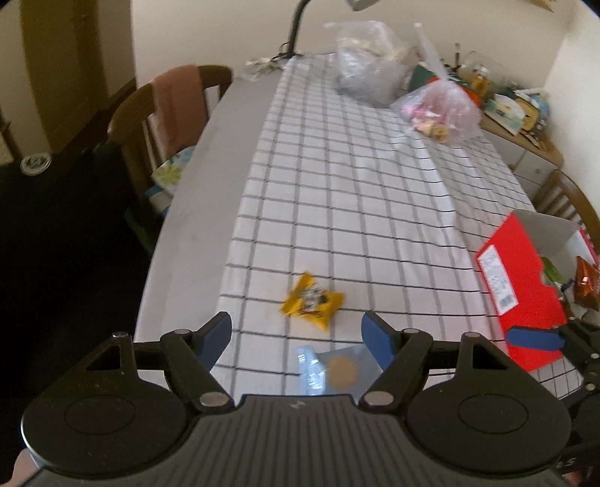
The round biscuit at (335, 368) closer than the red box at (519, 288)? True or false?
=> true
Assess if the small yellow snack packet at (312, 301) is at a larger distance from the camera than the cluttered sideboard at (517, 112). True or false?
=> false
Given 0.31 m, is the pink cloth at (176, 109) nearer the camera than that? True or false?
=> false
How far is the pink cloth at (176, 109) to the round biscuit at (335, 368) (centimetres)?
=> approx 72.1 cm
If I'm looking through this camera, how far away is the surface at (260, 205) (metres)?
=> I'd say 0.373 m.
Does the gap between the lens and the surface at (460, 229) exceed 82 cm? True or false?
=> false
